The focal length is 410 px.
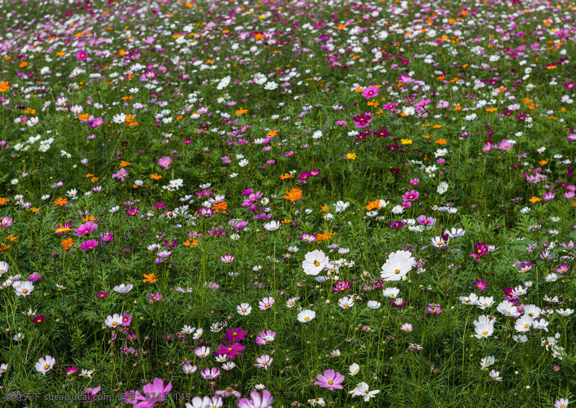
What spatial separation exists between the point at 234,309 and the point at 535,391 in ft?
3.75

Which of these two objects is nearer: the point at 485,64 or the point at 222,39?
the point at 485,64

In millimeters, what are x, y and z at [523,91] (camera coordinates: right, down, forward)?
(2525, -1207, 4434)

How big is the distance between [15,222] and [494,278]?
8.27 feet

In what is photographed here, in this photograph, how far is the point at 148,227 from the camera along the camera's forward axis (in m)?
2.21

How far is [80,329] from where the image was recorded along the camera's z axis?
1.75 metres

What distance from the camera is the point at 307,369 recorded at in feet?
4.92

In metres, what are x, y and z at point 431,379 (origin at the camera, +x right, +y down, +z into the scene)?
(0.50, 0.62, 1.46)

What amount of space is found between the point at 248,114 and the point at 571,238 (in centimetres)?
288

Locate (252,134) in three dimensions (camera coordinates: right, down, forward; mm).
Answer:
(-293, -583, 3445)

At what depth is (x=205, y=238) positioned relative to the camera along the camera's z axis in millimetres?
1845

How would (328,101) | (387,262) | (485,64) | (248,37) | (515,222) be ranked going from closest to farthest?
(387,262)
(515,222)
(328,101)
(485,64)
(248,37)

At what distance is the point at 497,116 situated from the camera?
369 centimetres

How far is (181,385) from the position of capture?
149 cm

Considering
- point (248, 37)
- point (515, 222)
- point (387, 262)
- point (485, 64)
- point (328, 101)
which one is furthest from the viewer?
point (248, 37)

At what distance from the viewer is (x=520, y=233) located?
7.56 ft

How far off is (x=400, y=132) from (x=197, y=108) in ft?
6.56

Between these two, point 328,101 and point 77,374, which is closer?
point 77,374

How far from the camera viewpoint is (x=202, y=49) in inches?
229

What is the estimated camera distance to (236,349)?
1.49 metres

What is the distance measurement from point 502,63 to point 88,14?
813 centimetres

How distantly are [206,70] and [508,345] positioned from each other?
452 cm

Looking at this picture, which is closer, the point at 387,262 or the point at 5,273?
the point at 387,262
